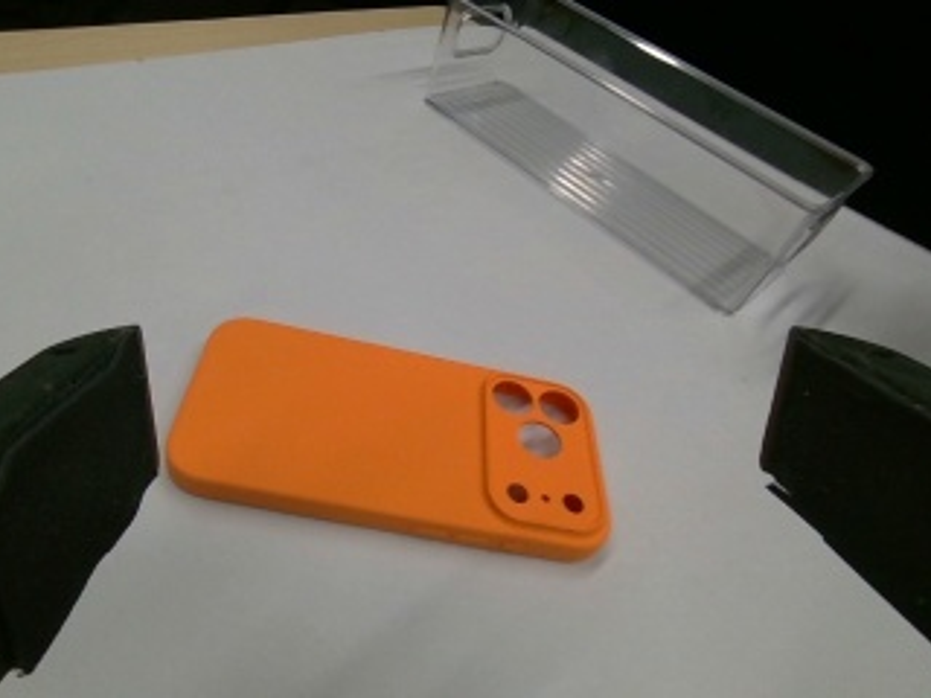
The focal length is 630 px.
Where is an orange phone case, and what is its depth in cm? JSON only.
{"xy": [344, 428], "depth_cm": 22.3}
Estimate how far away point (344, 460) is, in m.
0.21
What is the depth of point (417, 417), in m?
0.23
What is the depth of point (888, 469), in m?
0.07
